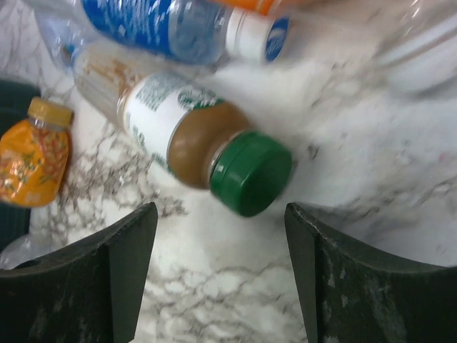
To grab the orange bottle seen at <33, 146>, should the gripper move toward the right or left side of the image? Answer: left
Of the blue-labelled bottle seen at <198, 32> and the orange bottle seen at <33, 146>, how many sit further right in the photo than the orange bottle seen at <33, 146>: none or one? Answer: one
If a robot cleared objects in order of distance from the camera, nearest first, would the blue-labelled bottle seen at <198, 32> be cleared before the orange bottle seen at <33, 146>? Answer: yes
